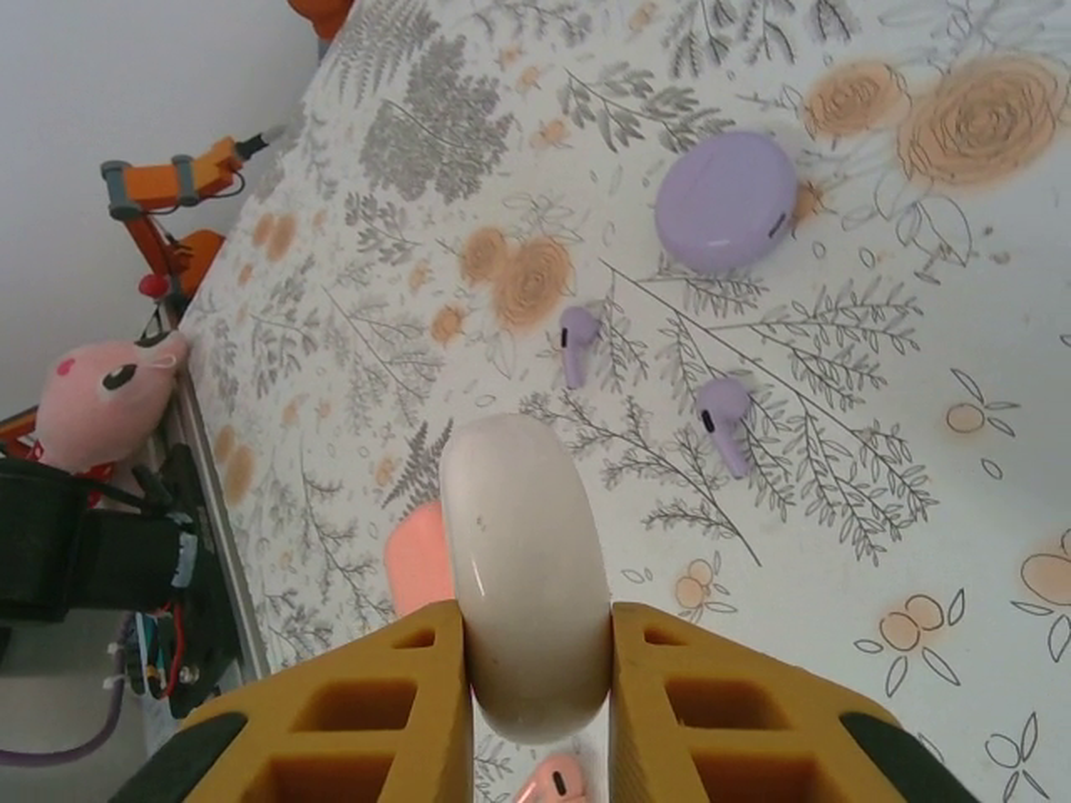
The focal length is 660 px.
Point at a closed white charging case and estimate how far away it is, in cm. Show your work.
Pixel: (519, 552)
Edge pixels: (500, 415), (559, 738)
Apparent size = √((559 - 500)² + (738 - 415)²) = 328 px
Actual size ≈ 4.4 cm
Depth = focal length × actual size / apparent size = 660 × 4.4 / 328 = 8.9 cm
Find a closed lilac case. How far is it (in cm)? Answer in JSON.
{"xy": [725, 201], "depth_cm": 21.7}
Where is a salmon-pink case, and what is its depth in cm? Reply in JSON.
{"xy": [412, 566], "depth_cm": 27.3}
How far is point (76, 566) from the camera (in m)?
0.386
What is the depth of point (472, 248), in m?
0.336
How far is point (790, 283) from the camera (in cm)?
21.6
